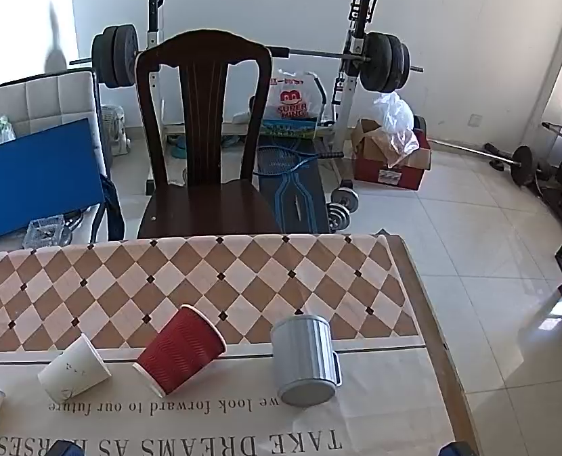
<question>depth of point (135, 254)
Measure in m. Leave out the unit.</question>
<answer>0.75</answer>
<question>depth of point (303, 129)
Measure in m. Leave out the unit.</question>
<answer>2.21</answer>
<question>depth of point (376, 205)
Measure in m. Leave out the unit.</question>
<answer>2.26</answer>
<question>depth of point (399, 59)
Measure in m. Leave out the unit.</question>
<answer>1.95</answer>
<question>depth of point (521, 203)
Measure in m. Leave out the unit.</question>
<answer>2.57</answer>
